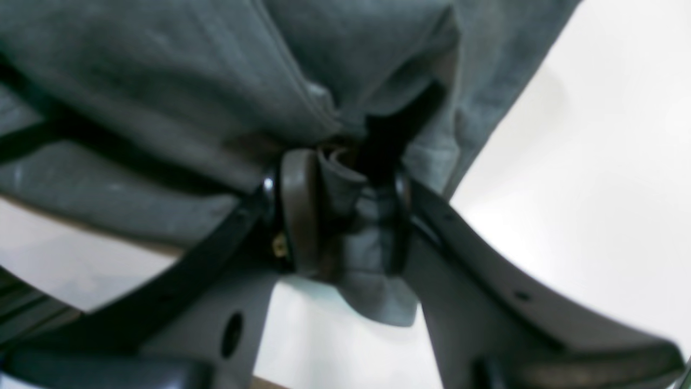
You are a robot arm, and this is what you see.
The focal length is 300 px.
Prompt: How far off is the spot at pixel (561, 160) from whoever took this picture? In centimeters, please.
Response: ~12.8 cm

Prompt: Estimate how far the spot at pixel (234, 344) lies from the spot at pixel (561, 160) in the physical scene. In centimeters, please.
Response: ~14.2 cm

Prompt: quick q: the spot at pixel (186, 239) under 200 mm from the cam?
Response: yep

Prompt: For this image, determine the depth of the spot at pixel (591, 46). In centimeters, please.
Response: ~12.9 cm

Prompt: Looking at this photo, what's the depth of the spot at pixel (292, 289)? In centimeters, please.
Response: ~12.2 cm

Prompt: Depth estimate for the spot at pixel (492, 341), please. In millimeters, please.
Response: ~56 mm

